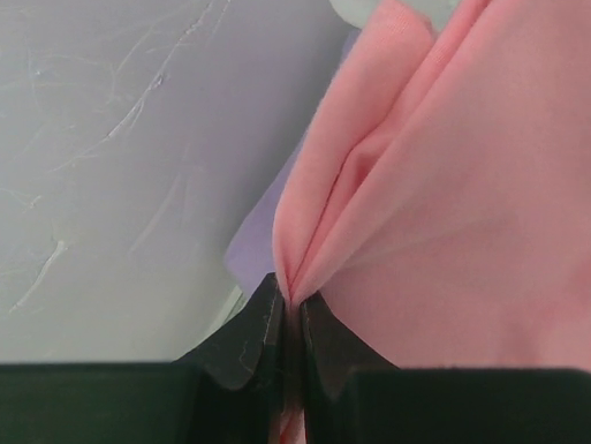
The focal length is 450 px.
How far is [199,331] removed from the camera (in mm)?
439

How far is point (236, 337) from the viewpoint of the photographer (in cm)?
9.2

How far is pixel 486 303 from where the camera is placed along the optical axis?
182 millimetres

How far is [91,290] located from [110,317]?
3.8 cm

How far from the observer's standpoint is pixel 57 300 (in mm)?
306

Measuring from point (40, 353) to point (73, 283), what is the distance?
0.211 feet

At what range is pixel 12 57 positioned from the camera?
210 mm

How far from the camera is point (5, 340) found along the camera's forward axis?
11.64 inches

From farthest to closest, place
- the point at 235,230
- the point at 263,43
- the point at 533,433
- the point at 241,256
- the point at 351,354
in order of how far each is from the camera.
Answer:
1. the point at 235,230
2. the point at 241,256
3. the point at 263,43
4. the point at 351,354
5. the point at 533,433

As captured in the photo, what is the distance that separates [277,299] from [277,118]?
25.0cm

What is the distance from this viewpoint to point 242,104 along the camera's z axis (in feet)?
1.04

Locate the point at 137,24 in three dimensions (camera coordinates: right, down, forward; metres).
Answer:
(-0.084, -0.105, 0.241)

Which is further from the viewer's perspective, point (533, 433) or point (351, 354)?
point (351, 354)

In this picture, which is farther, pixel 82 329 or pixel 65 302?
pixel 82 329

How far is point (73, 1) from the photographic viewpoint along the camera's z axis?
0.21 meters

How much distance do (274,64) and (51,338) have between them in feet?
0.83

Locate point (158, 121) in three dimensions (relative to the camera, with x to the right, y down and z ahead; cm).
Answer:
(-8.5, -6.2, 28.2)

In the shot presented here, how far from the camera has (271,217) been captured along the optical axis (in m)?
0.34

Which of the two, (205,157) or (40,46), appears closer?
(40,46)

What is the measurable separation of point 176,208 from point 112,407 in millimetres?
310

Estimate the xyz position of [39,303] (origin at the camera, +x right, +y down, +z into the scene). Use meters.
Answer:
(-0.171, 0.055, 0.299)

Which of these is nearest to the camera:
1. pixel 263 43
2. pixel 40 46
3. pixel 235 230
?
pixel 40 46
